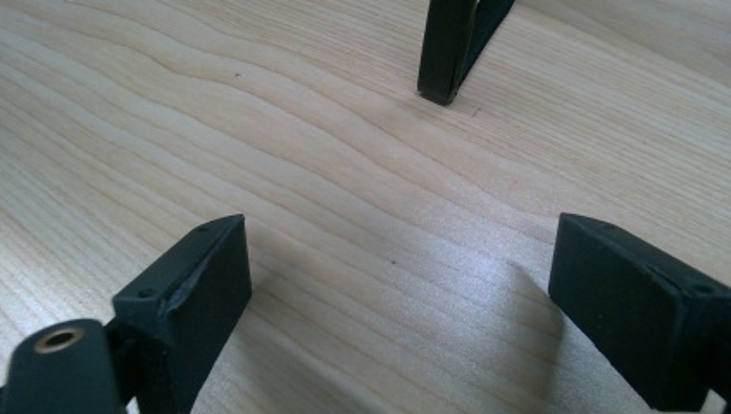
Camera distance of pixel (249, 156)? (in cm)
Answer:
Roughly 10.2 centimeters from the viewpoint.
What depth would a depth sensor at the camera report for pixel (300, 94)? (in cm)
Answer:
About 11.3 centimeters from the camera.
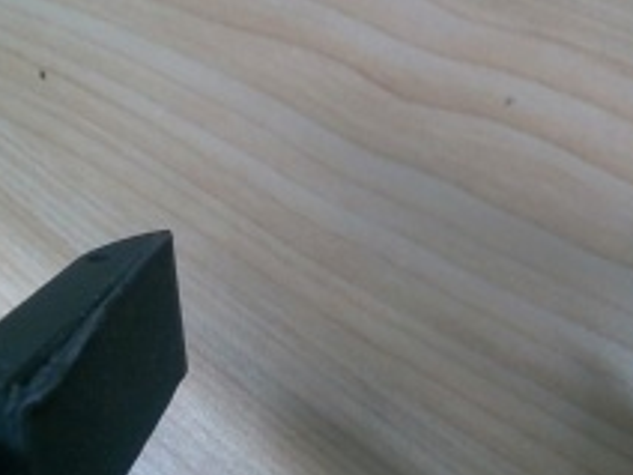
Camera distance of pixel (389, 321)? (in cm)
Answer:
Roughly 14.2 centimeters from the viewpoint.
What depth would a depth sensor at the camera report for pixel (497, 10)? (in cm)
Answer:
About 17.2 centimeters from the camera.
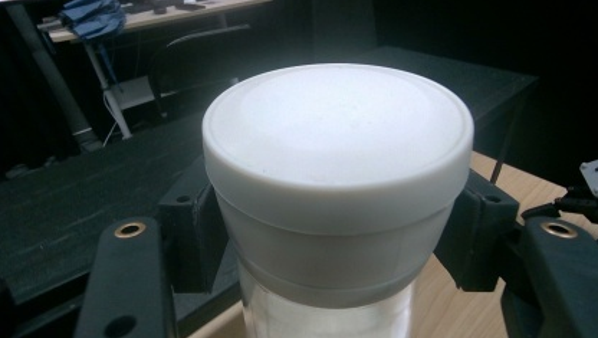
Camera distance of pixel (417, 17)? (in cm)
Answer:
Roughly 114.6 centimeters from the viewpoint.
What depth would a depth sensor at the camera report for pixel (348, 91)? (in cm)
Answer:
About 7.9 centimeters from the camera.
